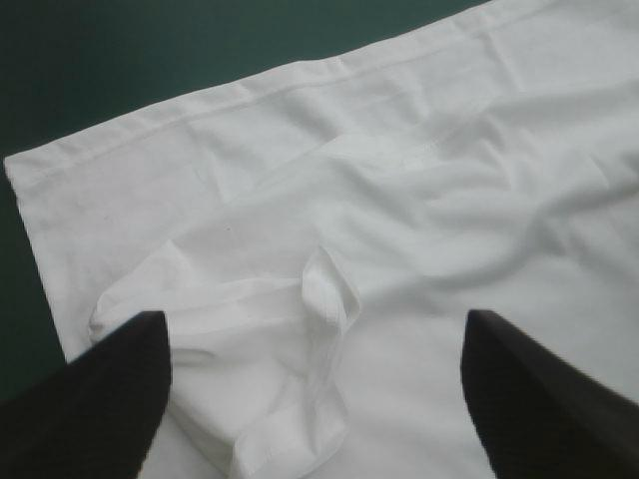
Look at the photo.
I need the actual distance from the bunched sleeve located at (250, 309) to the point at (97, 181), not the on-screen one.
(1) 0.23 m
(2) 0.14 m
2
Tell me the distance from the viewpoint to the point at (118, 339).
(1) 0.51 m
(2) 0.10 m
(3) 0.17 m
(4) 0.30 m
2
How far away from the viewer does the bunched sleeve located at (250, 309) sit?
(1) 0.19 m
(2) 0.11 m
(3) 0.33 m
3
